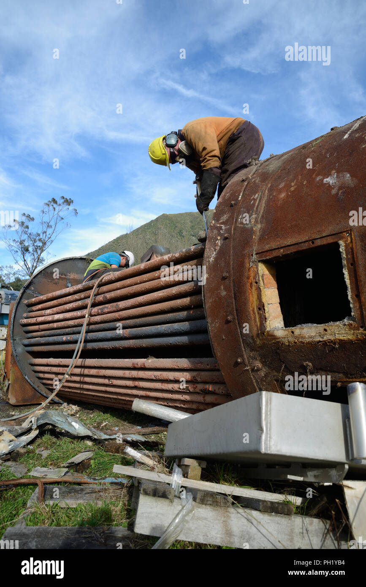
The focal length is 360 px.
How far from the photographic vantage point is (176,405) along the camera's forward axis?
112 inches

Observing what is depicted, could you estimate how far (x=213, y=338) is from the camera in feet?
7.13

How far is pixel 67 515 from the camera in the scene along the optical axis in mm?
2123

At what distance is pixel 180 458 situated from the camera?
215 cm

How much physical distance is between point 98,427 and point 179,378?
1.75 metres

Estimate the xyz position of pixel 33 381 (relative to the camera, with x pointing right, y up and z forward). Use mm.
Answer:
(-2201, -1300, 5348)

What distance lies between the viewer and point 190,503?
5.51 feet

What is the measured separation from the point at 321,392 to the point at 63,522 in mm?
1602

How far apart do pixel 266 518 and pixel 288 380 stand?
632 millimetres

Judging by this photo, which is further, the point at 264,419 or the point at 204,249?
the point at 204,249

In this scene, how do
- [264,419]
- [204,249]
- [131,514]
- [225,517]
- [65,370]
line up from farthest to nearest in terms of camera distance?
[65,370]
[204,249]
[131,514]
[225,517]
[264,419]

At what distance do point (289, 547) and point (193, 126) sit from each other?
10.6 feet

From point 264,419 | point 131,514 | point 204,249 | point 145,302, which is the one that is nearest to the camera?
point 264,419

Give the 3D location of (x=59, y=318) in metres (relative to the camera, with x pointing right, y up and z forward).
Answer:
(-1.60, -0.32, 4.68)

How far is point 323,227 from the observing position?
170 centimetres

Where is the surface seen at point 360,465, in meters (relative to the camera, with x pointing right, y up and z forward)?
(0.75, -0.72, 1.52)

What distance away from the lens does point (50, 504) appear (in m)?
2.20

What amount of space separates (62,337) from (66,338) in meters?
0.13

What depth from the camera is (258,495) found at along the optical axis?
1772mm

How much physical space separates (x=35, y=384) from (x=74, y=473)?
115 inches

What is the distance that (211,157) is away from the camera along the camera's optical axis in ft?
10.7

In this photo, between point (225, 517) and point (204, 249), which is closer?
point (225, 517)

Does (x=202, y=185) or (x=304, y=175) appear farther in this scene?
(x=202, y=185)
